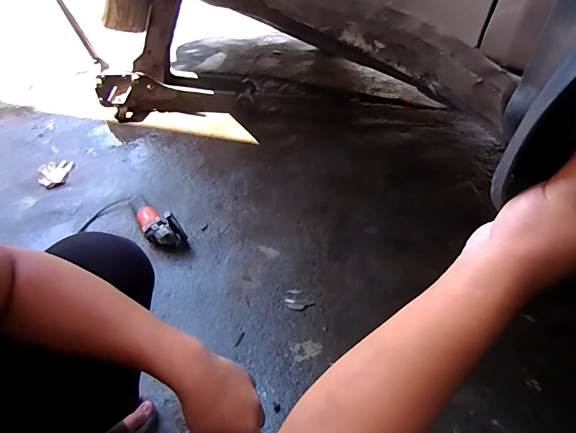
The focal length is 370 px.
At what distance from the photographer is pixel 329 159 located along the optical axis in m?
1.432

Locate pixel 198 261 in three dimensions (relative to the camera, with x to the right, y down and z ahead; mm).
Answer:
(-257, 128, 1059)

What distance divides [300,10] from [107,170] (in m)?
1.153

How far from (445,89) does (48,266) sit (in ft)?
1.515

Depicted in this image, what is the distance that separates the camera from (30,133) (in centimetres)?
164.2

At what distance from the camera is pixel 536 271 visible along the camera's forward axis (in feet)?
0.801

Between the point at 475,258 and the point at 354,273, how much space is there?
740mm

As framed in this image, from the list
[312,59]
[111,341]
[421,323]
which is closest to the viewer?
[421,323]

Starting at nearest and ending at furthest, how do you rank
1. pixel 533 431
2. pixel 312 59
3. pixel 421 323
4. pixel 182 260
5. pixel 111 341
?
pixel 421 323, pixel 111 341, pixel 533 431, pixel 182 260, pixel 312 59

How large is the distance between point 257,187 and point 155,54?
83.9cm

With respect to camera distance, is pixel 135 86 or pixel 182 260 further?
pixel 135 86

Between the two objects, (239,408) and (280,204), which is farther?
(280,204)

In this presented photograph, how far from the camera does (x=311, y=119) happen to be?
168.1cm

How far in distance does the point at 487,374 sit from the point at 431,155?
908mm

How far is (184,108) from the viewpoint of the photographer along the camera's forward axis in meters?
1.760

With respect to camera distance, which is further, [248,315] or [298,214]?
[298,214]

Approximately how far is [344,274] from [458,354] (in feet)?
2.444

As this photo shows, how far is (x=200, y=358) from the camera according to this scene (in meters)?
0.412

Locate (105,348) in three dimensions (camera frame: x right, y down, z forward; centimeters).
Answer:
(-19.5, 14.1, 39.8)

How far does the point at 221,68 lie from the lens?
236.7cm

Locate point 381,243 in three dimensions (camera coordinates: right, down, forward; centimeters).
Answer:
(26.6, 7.7, 105.9)

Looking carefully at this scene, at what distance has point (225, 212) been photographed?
1229mm

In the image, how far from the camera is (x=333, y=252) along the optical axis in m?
1.073
